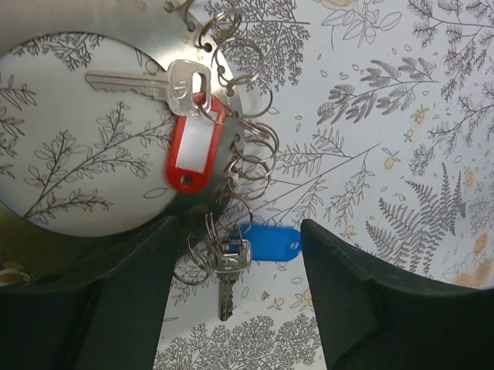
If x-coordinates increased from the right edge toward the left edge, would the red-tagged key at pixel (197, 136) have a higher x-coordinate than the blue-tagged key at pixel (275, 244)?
yes
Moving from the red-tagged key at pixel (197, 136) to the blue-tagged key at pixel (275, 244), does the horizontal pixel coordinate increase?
yes
